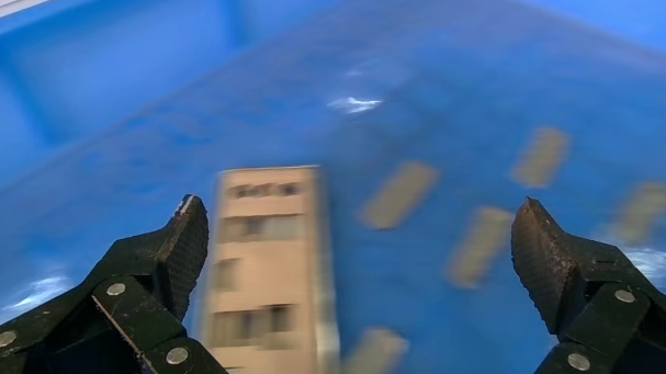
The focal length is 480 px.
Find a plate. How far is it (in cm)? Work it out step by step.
Position in the image: (267, 269)
Opposite edges: (205, 291), (330, 285)
Size in pixels = sqrt((330 - 205)^2 + (291 - 285)^2) = 125 px
Real size: about 4.8 cm
Depth = focal length * real size / size in pixels = 480 * 4.8 / 125 = 18.4 cm
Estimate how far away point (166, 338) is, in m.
0.090
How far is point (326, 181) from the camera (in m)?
0.231
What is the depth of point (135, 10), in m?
0.240
